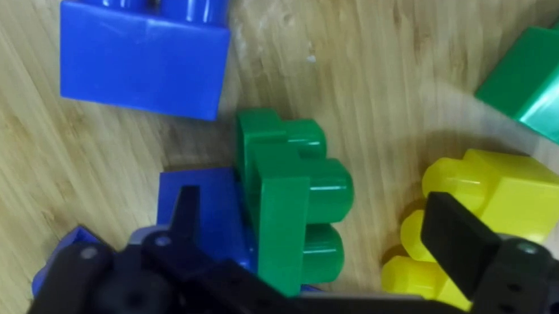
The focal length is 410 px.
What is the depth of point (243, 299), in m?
0.09
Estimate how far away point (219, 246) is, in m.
0.16
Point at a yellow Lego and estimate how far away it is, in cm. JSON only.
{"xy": [517, 196], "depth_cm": 19.0}
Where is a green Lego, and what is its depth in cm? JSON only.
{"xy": [282, 201], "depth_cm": 14.8}
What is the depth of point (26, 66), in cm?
19.4
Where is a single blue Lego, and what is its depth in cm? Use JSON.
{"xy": [144, 55], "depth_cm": 15.6}
